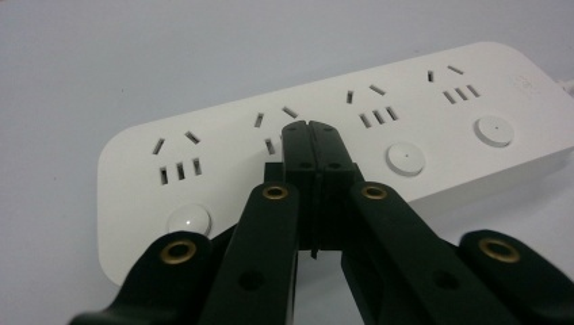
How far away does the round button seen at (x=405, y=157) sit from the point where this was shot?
The depth is 115 millimetres.

